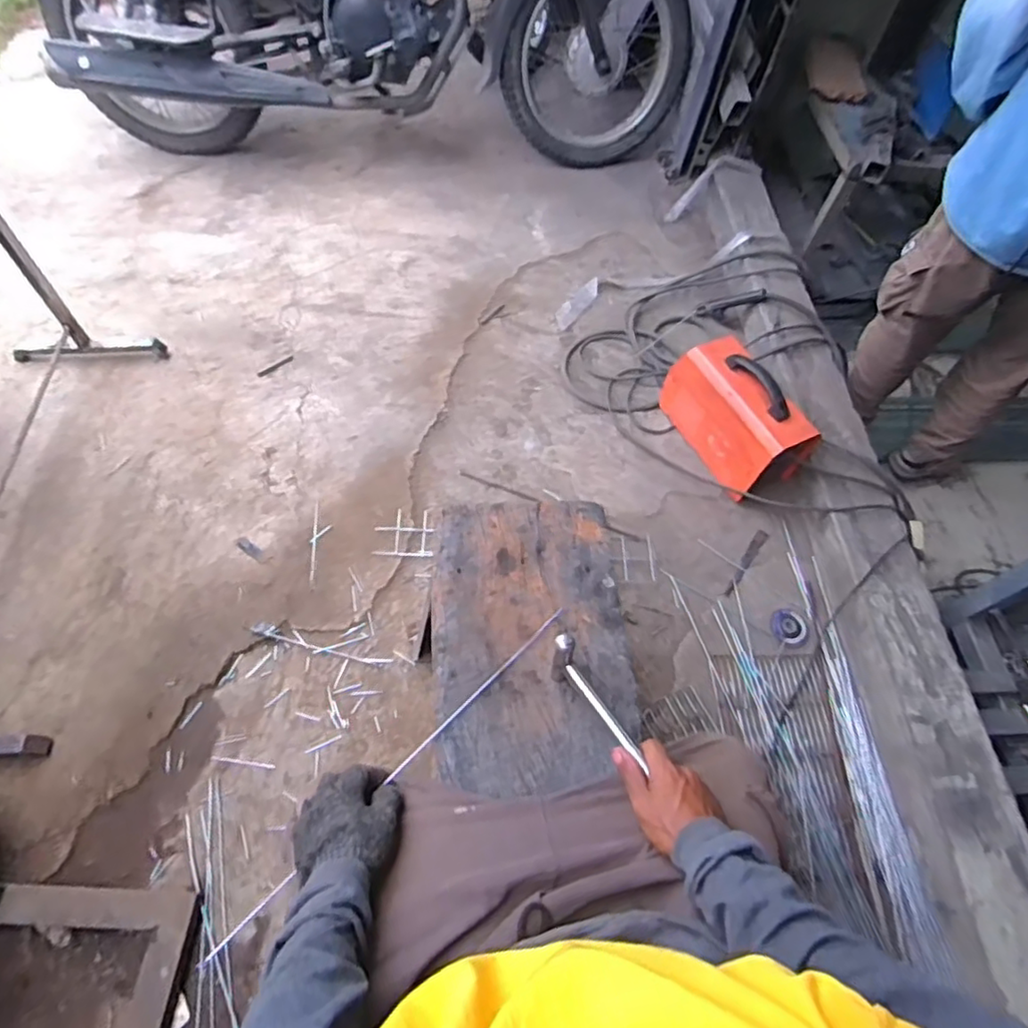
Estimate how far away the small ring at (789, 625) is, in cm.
127.4
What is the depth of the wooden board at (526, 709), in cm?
81.3
